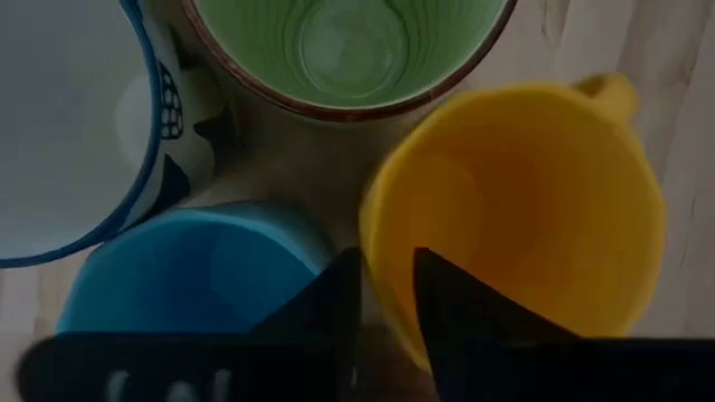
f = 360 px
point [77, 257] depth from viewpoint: 23.3cm
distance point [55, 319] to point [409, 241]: 23.9cm
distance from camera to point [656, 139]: 23.9cm
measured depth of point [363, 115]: 9.0cm
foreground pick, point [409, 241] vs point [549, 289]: Point [549, 289]
